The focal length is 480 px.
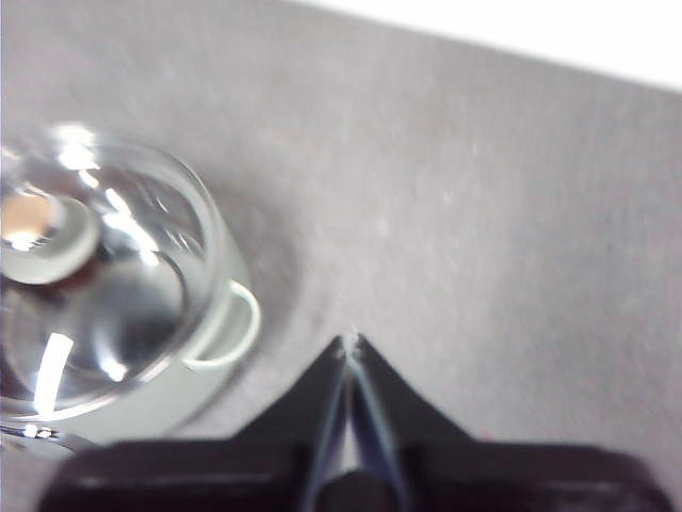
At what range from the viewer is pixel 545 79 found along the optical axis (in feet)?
2.147

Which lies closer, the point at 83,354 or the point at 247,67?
the point at 83,354

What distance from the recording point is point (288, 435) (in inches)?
3.12

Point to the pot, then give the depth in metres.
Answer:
(197,368), 0.356 metres

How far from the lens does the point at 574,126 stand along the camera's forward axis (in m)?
0.618

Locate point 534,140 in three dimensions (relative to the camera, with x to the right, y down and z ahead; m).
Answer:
(0.233, -0.144, 0.607)

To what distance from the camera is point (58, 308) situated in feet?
1.487

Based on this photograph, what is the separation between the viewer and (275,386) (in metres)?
0.464

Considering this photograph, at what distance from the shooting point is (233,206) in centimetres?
55.6

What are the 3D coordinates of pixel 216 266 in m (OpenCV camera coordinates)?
(-0.102, 0.009, 0.371)

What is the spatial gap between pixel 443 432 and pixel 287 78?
63.9 cm

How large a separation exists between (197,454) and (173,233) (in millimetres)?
451

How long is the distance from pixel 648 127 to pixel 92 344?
0.692 meters

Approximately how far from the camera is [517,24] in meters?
0.659

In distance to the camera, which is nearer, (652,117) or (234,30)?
(652,117)

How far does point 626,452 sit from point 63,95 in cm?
76.1

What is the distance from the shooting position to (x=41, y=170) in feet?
1.370

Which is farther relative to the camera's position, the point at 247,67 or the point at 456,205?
the point at 247,67
